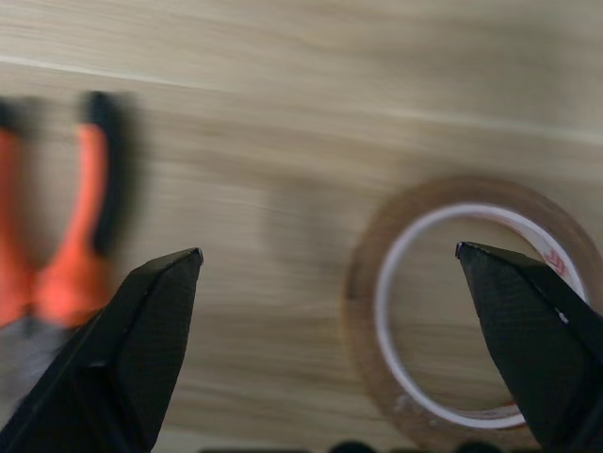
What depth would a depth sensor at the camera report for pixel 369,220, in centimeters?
roughly 15.0 cm
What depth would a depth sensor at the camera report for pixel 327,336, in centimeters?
roughly 13.9 cm
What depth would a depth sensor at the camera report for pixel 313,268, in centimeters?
roughly 14.4 cm
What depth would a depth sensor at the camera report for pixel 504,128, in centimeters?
roughly 16.3 cm
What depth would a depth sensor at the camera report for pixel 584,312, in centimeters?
roughly 6.7 cm
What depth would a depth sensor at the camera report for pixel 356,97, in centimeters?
roughly 16.3 cm
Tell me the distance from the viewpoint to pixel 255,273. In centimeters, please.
roughly 14.4 cm
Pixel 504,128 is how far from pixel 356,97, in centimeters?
roughly 6.7 cm
